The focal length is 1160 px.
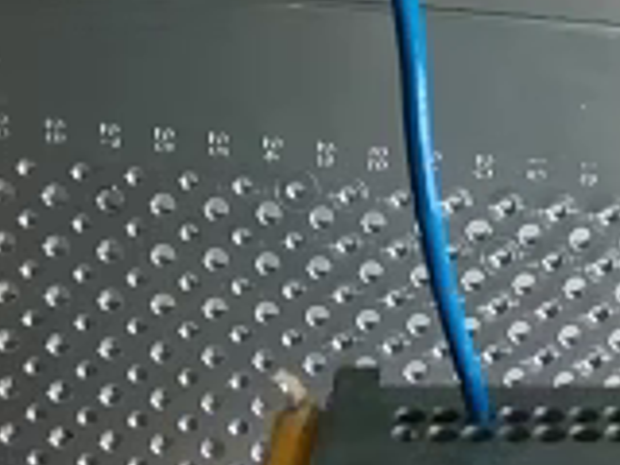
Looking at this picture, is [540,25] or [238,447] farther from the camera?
[238,447]

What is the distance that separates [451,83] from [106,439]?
0.665 ft

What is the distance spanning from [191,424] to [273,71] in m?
0.15

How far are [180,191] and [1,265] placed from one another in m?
0.08

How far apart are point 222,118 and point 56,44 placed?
0.06 metres

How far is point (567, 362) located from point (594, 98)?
0.345ft

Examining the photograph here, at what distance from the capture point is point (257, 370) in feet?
1.54

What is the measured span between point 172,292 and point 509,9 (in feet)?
0.56

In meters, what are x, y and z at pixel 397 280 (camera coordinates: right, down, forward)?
(0.033, 0.019, 0.453)

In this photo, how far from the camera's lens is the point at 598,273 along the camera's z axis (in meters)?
0.44

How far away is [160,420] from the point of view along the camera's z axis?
18.97 inches

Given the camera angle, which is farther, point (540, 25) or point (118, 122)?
point (118, 122)

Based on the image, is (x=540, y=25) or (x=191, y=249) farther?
(x=191, y=249)

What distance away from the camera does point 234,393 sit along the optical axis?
475mm

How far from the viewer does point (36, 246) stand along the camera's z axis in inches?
18.48

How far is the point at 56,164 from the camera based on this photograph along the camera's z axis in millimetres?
460

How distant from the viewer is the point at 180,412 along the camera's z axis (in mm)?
480

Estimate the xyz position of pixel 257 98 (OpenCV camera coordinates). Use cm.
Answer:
(-1.9, -4.9, 44.2)

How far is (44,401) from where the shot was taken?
1.597 ft

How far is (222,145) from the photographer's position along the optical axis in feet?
1.47

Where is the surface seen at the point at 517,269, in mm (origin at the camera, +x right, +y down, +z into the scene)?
(80, 14, 445)
